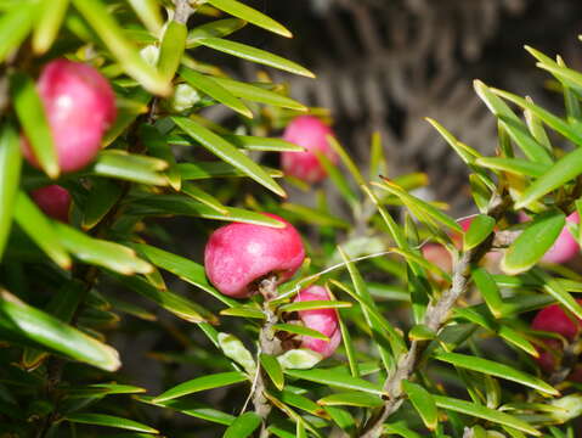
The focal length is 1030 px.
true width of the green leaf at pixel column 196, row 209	2 mm
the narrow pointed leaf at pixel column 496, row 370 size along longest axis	12 mm
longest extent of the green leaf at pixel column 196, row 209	14 mm
